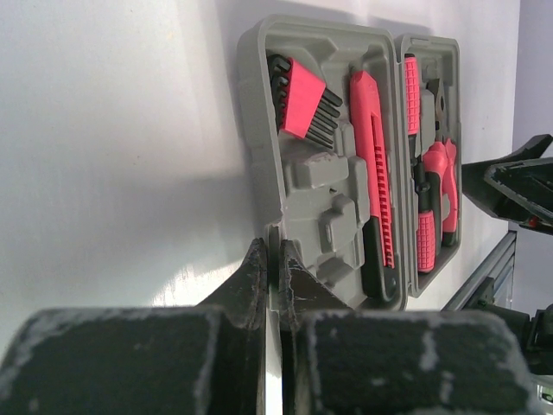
### How far is the point at column 422, row 213 from me, looking through this camera? A rough figure will do. Answer in a sentence.
It's roughly 11 inches from the lens.

### Does the point at column 390, row 230 fall at a range of less than 6 inches from the camera?
no

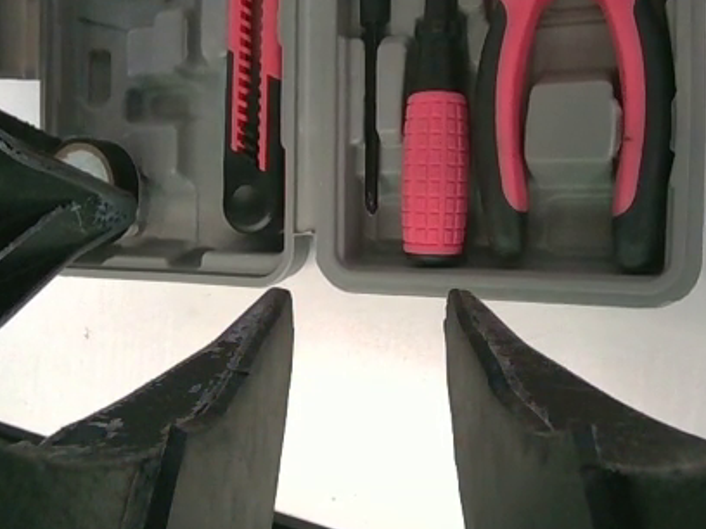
### How far is the point at column 92, row 28 from me, looking through this camera? A rough figure will do. Answer in a sentence.
It's roughly 11 inches from the lens.

### Does the point at column 428, row 63 fall at a range of less than 6 inches from the camera?
no

